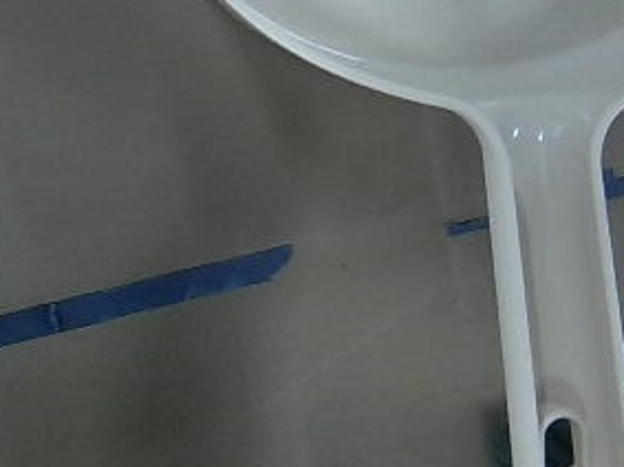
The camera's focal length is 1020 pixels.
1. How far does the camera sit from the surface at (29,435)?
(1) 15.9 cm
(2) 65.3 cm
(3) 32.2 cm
3
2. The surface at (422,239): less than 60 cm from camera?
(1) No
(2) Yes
2
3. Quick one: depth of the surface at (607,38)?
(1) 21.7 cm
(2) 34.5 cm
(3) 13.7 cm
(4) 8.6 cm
2
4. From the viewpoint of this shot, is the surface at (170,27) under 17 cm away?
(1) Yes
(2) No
2
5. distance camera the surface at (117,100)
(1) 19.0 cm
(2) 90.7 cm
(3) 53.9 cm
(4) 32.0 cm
4
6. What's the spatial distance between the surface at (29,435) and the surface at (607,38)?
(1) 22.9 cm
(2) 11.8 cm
1
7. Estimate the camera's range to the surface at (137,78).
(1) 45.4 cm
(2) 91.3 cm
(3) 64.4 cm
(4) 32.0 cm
4
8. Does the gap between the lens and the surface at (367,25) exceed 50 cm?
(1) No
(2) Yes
1
